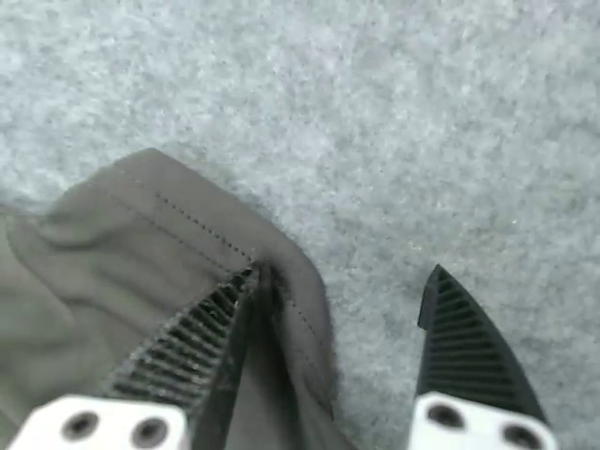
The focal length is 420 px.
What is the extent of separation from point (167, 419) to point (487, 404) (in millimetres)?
57

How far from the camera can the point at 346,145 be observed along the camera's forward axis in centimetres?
11.7

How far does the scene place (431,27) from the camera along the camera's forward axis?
110 millimetres

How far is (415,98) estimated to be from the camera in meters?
0.113

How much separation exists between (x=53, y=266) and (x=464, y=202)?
0.119 m

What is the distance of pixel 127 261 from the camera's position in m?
0.124

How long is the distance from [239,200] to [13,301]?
74 mm

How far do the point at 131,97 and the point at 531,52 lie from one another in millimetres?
106

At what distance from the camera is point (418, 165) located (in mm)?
116

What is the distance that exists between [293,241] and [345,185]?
2.2cm

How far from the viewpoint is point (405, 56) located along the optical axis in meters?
0.112

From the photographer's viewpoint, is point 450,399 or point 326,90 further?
point 326,90

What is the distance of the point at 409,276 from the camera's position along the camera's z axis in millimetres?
122

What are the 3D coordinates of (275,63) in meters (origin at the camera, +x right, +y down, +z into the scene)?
(-0.005, -0.042, 0.114)

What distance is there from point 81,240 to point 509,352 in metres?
0.113

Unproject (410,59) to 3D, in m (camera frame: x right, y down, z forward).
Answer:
(0.030, -0.042, 0.112)

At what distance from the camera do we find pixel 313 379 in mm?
125

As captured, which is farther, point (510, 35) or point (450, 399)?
point (510, 35)

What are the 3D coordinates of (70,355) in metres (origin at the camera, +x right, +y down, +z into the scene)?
(-0.068, 0.041, 0.129)

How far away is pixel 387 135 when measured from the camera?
0.115 m

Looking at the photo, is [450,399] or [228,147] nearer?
[450,399]
